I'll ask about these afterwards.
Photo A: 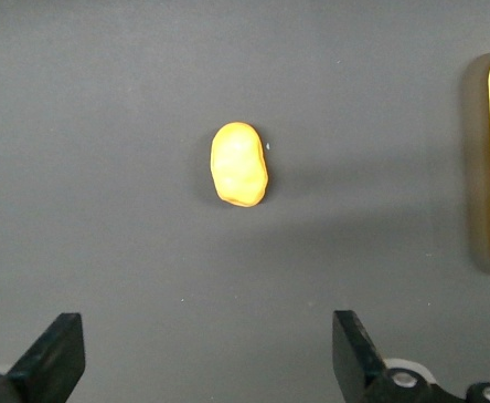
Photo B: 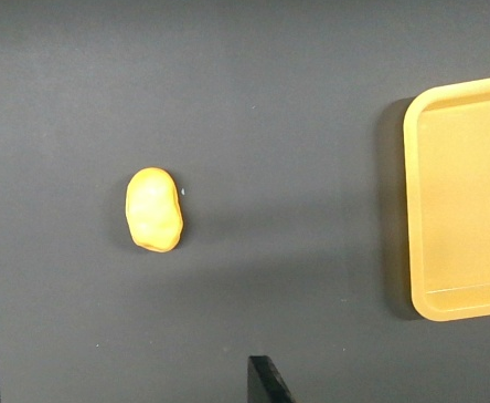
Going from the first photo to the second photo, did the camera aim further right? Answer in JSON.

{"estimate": "yes"}

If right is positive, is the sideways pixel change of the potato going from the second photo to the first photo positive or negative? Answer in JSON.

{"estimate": "positive"}

